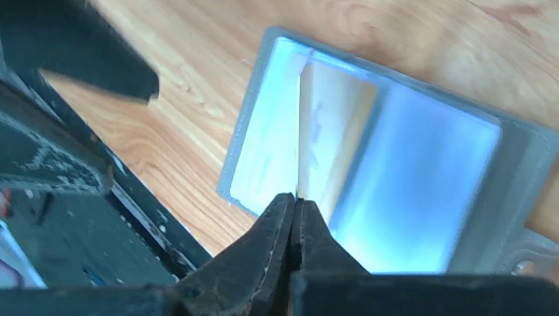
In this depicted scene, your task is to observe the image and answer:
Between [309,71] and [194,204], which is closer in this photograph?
[309,71]

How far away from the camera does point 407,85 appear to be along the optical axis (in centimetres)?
20.2

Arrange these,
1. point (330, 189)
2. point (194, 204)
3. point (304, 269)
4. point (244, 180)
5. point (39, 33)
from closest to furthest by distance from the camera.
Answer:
point (304, 269) → point (39, 33) → point (330, 189) → point (244, 180) → point (194, 204)

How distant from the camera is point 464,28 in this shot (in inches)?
7.69

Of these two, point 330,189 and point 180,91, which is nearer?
point 330,189

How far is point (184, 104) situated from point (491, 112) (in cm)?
19.1

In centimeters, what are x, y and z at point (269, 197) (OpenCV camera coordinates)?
(-0.5, 2.1, 25.3)

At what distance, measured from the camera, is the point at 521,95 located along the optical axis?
18.3 centimetres

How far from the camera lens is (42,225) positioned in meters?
0.418

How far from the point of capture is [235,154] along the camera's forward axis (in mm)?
271

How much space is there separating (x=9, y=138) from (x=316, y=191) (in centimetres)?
14.1

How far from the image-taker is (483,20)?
0.191m

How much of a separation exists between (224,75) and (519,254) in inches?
7.41

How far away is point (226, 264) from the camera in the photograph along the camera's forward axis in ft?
0.297

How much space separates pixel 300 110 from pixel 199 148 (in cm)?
8.9

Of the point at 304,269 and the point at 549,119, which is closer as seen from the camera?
the point at 304,269

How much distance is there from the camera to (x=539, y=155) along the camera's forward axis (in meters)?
0.172

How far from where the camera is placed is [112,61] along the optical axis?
0.567ft

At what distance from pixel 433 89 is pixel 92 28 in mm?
137

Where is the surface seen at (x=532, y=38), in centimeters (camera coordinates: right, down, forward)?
(10.3, -4.9, 17.9)

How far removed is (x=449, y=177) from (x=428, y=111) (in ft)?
0.097

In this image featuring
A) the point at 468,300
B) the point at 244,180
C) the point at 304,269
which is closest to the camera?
the point at 468,300

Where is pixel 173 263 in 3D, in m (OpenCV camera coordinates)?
(-0.073, 0.074, 0.330)
